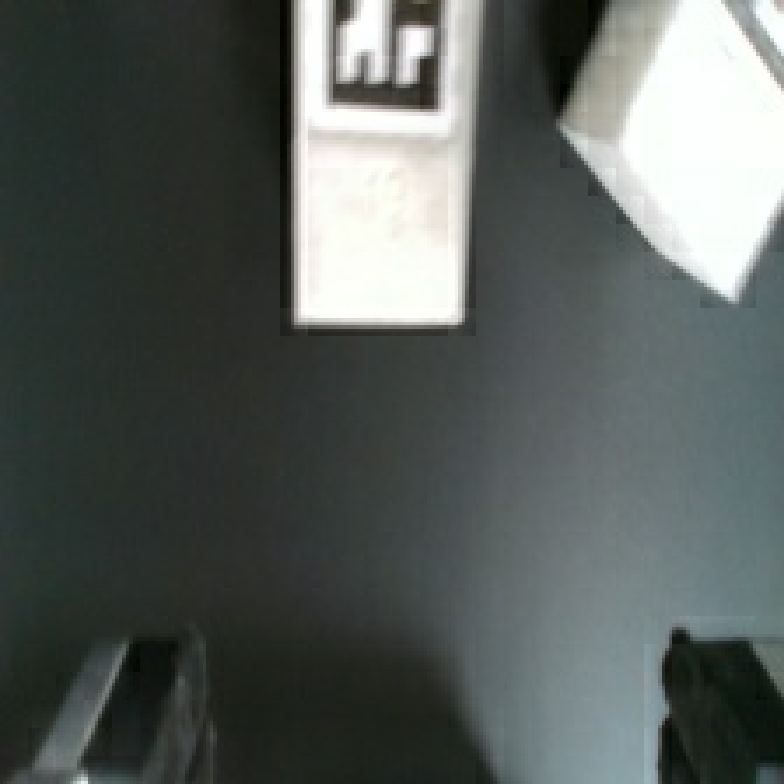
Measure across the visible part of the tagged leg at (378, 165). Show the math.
Real size: about 3.2 cm
Edge pixels: (290, 164), (472, 167)
Size in the image = sqrt((472 - 290)^2 + (167 - 164)^2) = 182 px
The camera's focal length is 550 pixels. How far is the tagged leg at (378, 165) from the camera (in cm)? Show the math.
Depth = focal length * real size / size in the image = 550 * 3.2 / 182 = 9.7 cm
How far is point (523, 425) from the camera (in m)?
0.14
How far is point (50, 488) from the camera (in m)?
0.13
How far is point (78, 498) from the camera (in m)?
0.13
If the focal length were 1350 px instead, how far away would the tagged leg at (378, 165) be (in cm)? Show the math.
Depth = focal length * real size / size in the image = 1350 * 3.2 / 182 = 23.7 cm
